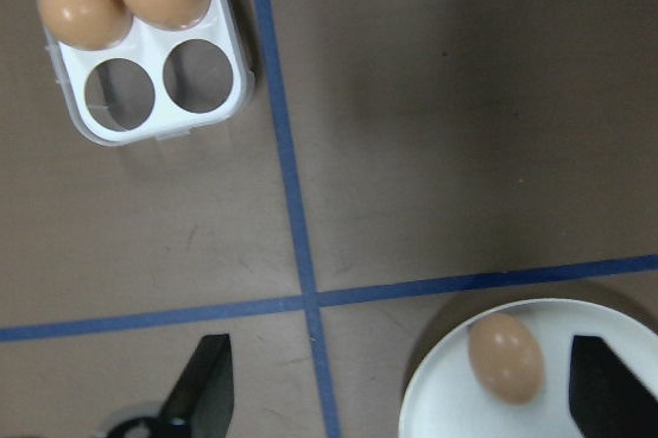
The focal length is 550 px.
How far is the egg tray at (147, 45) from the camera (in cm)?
30.3
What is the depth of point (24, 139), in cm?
34.5
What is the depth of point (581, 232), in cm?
33.3
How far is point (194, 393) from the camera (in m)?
0.11
